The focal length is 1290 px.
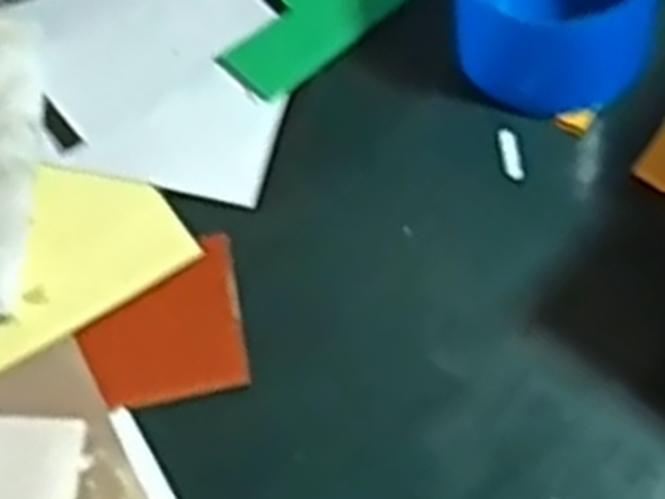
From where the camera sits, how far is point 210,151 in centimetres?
41.5

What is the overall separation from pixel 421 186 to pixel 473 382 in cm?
6.9

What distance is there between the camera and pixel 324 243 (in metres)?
0.40

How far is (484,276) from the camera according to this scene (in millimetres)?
391

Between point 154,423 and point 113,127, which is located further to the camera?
point 113,127

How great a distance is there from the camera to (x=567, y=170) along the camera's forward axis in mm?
407

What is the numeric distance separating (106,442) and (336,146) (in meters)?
0.12

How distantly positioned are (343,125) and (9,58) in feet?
0.36

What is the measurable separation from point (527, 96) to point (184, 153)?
112 millimetres

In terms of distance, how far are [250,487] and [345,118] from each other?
0.414 feet

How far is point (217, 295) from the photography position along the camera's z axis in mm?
389

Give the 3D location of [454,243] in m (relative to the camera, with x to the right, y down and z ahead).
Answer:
(0.038, -0.002, 0.397)

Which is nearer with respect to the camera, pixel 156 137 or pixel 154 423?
pixel 154 423

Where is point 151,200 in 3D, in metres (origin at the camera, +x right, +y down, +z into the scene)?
(-0.057, -0.015, 0.406)

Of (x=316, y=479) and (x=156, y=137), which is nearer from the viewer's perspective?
(x=316, y=479)

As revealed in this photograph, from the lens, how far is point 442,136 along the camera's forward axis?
1.358 ft

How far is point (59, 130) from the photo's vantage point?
41.7cm

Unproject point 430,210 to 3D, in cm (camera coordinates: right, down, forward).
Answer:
(3.1, -1.2, 40.3)

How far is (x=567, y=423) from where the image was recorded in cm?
36.4

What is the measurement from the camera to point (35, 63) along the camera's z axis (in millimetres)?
424

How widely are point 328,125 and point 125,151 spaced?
0.07 meters
